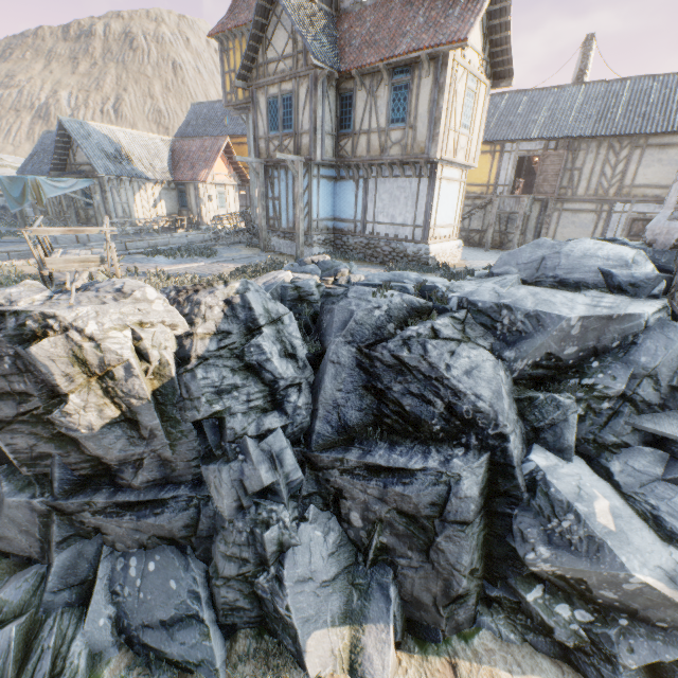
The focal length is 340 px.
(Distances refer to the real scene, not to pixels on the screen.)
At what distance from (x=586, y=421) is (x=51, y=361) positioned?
526 inches

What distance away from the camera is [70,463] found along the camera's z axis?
8078 mm

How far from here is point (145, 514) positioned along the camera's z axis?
8.16 metres

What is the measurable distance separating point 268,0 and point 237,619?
793 inches

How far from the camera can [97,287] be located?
7.86 metres

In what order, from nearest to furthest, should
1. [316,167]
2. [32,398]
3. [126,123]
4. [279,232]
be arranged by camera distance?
[32,398] < [316,167] < [279,232] < [126,123]

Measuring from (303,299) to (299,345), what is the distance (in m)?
1.57

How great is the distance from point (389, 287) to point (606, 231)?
1556 centimetres

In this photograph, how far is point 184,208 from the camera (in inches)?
995

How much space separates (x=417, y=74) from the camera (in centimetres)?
1145

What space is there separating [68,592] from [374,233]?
15114mm

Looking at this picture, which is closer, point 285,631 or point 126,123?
point 285,631

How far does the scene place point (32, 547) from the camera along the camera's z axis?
28.5 feet

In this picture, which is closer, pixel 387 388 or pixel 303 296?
pixel 387 388

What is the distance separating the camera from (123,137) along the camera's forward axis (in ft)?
74.5

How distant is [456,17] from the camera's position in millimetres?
10617

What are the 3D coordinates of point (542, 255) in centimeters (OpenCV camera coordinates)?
(682, -278, 1134)

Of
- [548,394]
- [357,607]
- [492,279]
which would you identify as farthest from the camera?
[492,279]

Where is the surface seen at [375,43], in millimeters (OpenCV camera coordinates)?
(1331, -10743, 12344)

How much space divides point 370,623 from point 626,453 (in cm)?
864

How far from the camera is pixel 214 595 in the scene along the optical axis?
800cm

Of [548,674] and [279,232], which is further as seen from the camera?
[279,232]

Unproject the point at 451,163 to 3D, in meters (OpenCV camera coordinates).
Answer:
(4.37, -6.79, 13.12)
